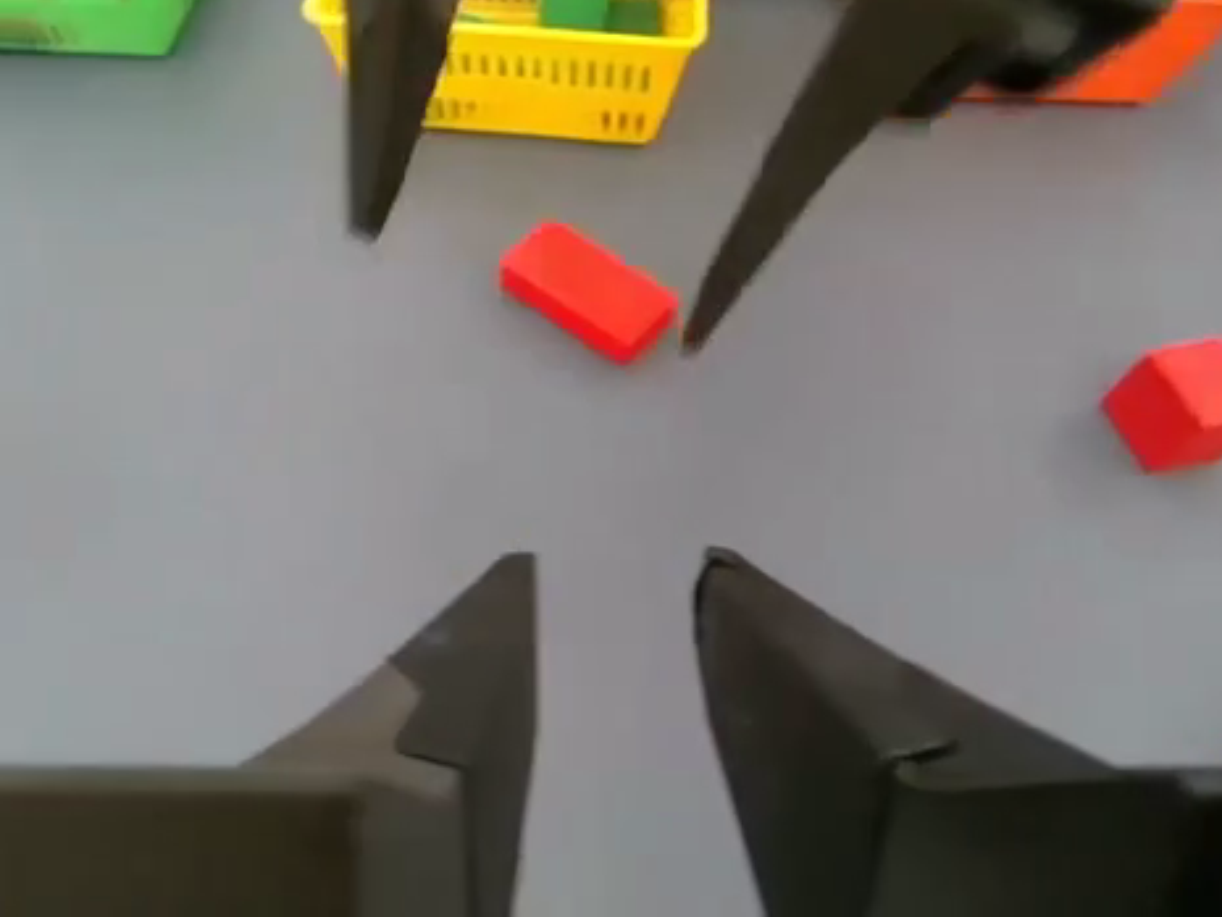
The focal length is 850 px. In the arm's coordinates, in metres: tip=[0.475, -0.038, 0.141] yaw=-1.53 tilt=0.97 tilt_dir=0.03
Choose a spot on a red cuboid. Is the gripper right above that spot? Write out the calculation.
Red cuboid: pixel (584, 287)
Where the gripper would land: (570, 834)
Error right in the image ≈ 0.007 m
Error up in the image ≈ 0.178 m
Image right, in the arm's axes = (cos(yaw), sin(yaw)) = (cos(-1.53), sin(-1.53)) = (0.041, -0.999)
Image up, in the arm's axes = (-sin(yaw), cos(yaw)) = (0.999, 0.041)
Move = error right × image right + error up × image up = 0.007 × (0.041, -0.999) + 0.178 × (0.999, 0.041) = (0.178, 0.000) m
Target = tip + move = (0.475, -0.038) + (0.178, 0.000) = (0.653, -0.038) m
Distance to move = √(0.178² + 0.000²) = 0.178 m
Lined up (within 0.02 m)? 0.178 ≥ 0.02, so no
